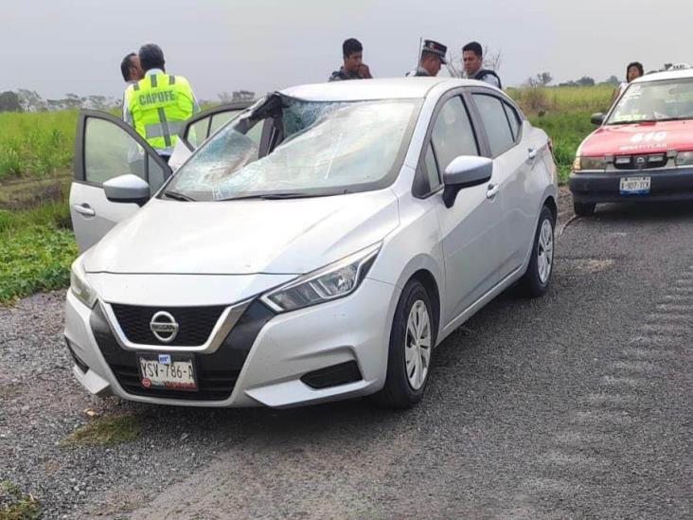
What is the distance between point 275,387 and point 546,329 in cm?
254

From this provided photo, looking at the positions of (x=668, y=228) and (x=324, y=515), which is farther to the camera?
(x=668, y=228)

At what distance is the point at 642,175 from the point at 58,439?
7.30 metres

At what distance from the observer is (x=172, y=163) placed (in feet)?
21.9

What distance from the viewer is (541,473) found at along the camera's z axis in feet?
12.9

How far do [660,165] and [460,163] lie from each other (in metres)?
5.57

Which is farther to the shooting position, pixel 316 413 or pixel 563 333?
pixel 563 333

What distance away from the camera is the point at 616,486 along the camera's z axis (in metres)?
3.78

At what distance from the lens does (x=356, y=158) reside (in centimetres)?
523

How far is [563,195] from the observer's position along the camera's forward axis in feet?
41.9

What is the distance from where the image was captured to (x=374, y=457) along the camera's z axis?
4199 millimetres

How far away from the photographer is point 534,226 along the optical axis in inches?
265

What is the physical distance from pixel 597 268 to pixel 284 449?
173 inches

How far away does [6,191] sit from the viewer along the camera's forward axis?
49.8ft

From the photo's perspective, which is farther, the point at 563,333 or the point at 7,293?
the point at 7,293

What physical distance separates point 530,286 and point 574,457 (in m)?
2.87

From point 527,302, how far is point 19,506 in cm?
415

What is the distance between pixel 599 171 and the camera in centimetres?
1032

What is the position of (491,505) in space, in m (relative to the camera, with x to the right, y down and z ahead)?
(0.57, 0.96, 3.69)

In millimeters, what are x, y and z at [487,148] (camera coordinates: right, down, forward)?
(917, -729, 6129)

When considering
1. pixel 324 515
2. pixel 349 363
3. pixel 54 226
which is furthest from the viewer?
pixel 54 226

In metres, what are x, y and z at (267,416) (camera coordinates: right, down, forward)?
(-0.40, 0.80, 4.79)

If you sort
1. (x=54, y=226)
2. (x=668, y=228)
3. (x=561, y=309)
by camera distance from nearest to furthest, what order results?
1. (x=561, y=309)
2. (x=668, y=228)
3. (x=54, y=226)
